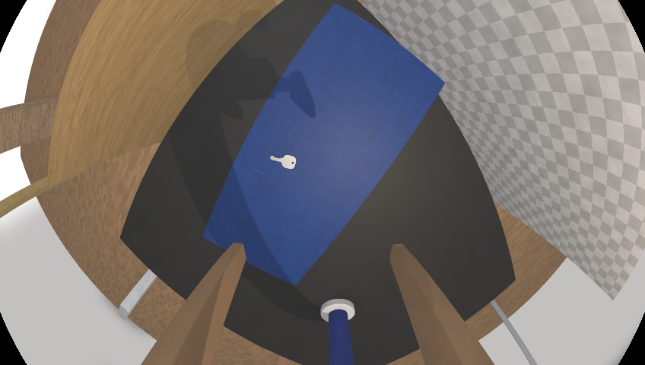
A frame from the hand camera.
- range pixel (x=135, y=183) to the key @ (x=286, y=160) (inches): 72.5
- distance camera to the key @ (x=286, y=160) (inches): 14.7
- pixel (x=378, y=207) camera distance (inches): 16.1
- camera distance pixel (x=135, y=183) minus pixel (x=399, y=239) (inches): 36.9
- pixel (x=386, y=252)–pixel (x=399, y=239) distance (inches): 1.6
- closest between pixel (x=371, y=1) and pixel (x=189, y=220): pixel (x=189, y=220)
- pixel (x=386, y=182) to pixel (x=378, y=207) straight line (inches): 2.1
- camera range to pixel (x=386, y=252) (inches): 17.6
